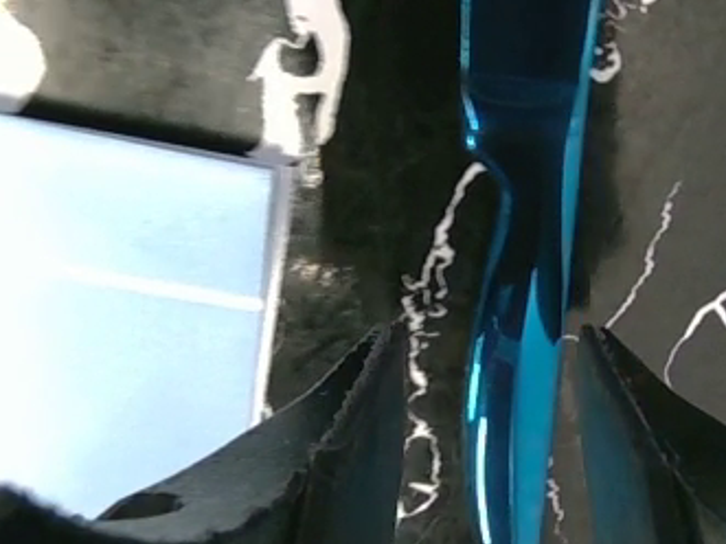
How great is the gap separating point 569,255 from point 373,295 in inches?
1.41

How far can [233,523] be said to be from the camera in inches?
2.84

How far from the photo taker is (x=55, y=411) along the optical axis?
177mm

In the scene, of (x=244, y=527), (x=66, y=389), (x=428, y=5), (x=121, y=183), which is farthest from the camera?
(x=66, y=389)

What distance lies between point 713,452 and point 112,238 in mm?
107

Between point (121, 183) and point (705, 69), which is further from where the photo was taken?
point (121, 183)

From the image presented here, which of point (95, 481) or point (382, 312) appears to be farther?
point (95, 481)

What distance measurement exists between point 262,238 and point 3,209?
0.043m

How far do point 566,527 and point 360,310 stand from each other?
7.0 centimetres

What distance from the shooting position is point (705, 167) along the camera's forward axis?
13.7 cm

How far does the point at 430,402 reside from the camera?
0.552ft

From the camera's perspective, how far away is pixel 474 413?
164 millimetres

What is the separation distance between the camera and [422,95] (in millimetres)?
135

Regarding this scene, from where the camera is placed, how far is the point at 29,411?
0.177m

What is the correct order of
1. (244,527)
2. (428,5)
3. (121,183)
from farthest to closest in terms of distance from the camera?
(121,183) → (428,5) → (244,527)

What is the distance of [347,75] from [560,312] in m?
0.055

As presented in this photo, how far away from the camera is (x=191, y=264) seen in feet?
0.512

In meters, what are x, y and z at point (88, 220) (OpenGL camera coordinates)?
(-0.045, 0.009, -0.153)

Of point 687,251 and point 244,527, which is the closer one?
point 244,527

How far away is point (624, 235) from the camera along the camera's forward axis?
0.145 metres

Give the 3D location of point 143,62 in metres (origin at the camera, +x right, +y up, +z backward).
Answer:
(-0.033, 0.032, -0.137)

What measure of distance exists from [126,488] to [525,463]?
0.269ft

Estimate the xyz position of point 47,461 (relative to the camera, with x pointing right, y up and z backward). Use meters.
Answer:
(-0.062, -0.038, -0.184)
